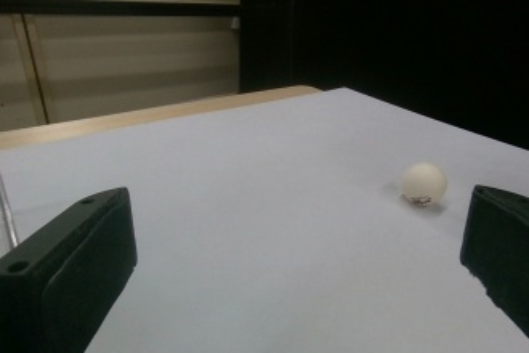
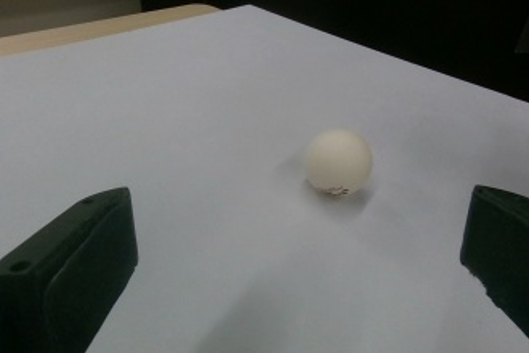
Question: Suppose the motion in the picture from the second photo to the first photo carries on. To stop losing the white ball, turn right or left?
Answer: Right

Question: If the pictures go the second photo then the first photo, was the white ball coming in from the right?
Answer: No

